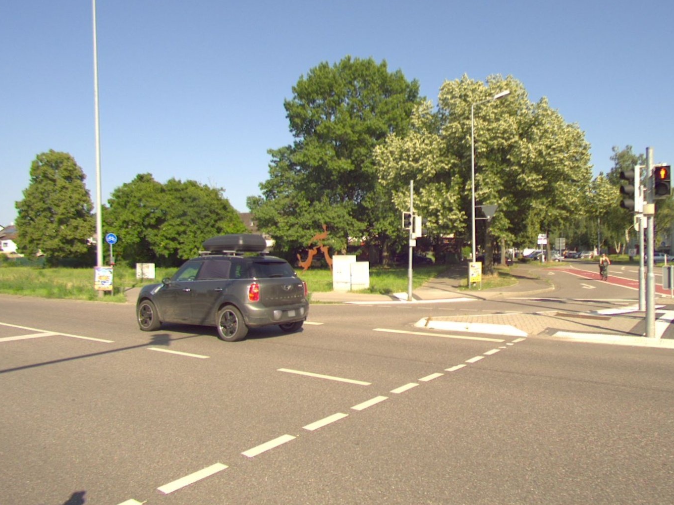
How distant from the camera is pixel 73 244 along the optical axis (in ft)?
215

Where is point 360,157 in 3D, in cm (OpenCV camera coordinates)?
(212, -829, 4414)

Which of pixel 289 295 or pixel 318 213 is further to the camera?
pixel 318 213

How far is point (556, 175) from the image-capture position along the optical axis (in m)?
24.5

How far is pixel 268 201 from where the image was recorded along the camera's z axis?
51385mm

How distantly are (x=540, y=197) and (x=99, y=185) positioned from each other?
20798mm

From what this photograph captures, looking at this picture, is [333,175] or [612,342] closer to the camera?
[612,342]

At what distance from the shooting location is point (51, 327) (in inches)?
452

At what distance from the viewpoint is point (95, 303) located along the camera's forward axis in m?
17.9

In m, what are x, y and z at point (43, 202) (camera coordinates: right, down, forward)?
(-37.66, -6.26, 66.53)

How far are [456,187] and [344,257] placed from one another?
7.64m

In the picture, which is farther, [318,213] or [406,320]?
[318,213]

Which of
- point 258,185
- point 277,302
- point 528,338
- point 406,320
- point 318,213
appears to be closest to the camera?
point 277,302

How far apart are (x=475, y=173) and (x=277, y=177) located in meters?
25.8

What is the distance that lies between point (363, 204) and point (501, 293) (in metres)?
27.0

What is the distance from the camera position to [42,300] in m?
19.8

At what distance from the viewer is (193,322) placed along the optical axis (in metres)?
9.75

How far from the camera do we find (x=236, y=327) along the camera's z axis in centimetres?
907

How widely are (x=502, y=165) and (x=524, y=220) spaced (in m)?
9.08

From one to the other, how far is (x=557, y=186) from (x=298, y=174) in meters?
30.2

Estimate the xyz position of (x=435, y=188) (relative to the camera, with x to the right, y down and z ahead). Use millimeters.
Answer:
(5504, -3470, 27138)

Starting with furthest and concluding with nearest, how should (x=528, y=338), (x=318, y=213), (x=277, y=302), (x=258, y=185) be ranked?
(x=258, y=185)
(x=318, y=213)
(x=528, y=338)
(x=277, y=302)

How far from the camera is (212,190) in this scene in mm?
63688
